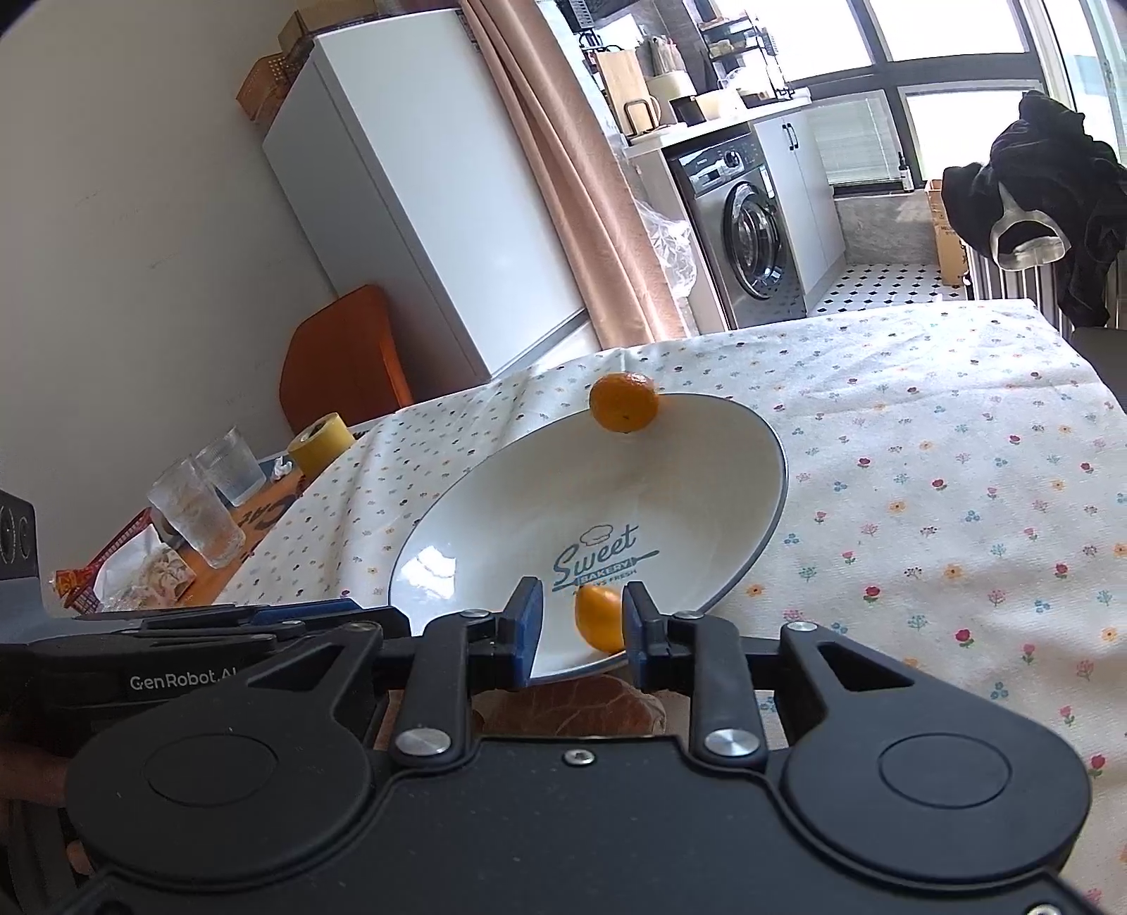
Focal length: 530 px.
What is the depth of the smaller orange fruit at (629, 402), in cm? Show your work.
Real size ~ 4.2 cm
Edge pixels: (589, 402), (658, 402)
Size in pixels = 658 - 589 = 69 px
Depth = focal length * real size / size in pixels = 530 * 4.2 / 69 = 32.3 cm
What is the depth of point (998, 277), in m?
0.765
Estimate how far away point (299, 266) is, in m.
1.239
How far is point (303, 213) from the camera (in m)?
1.151
